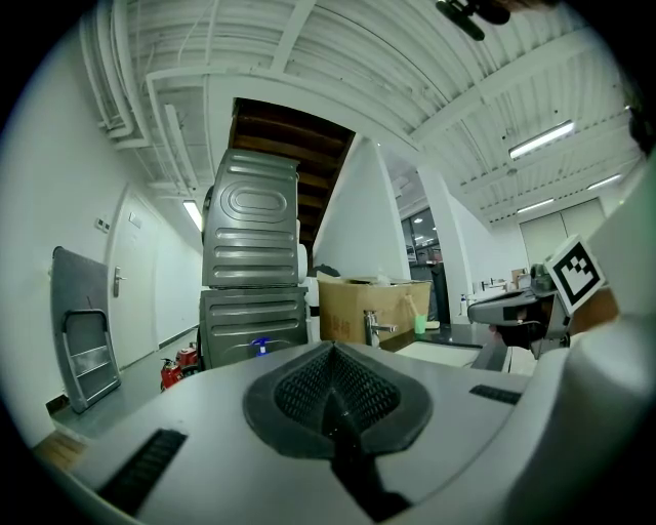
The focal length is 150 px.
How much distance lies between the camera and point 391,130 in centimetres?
126.9

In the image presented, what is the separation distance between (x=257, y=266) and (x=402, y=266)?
3.380 ft

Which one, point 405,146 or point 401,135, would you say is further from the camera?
point 405,146

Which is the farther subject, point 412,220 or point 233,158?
point 412,220

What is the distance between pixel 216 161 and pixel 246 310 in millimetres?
1909

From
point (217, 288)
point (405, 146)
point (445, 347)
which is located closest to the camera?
point (445, 347)

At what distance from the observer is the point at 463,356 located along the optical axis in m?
0.403

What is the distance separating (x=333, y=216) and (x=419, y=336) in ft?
5.944

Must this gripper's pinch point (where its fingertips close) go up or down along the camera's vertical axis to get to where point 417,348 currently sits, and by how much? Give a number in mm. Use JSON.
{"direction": "down", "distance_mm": 311}

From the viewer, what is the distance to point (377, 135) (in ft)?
4.433

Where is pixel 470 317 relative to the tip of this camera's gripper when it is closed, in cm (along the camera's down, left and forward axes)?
(2.5, -20.1, 6.7)

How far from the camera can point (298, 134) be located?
4.391 feet

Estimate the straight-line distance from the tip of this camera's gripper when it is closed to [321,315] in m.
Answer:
1.008

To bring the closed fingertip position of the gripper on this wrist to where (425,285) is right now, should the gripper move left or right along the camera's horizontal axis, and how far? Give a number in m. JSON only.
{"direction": "right", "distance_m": 0.577}

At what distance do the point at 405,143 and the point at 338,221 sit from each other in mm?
1270

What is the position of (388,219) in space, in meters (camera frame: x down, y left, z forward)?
(-0.390, -0.511, 1.273)

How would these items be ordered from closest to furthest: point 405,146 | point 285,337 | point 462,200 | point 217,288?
point 217,288
point 285,337
point 405,146
point 462,200

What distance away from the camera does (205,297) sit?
57.8 centimetres

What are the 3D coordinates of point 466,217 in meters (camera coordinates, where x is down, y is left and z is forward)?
(-1.361, -3.960, 3.535)

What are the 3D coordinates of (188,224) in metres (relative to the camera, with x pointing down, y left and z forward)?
(-0.938, 3.276, 2.767)

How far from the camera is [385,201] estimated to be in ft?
4.260

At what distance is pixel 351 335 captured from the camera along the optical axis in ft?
2.444

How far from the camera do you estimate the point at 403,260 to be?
1.184 meters

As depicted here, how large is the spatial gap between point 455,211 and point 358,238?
1.294 meters

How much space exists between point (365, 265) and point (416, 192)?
441.6 centimetres

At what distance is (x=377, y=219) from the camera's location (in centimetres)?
138.8
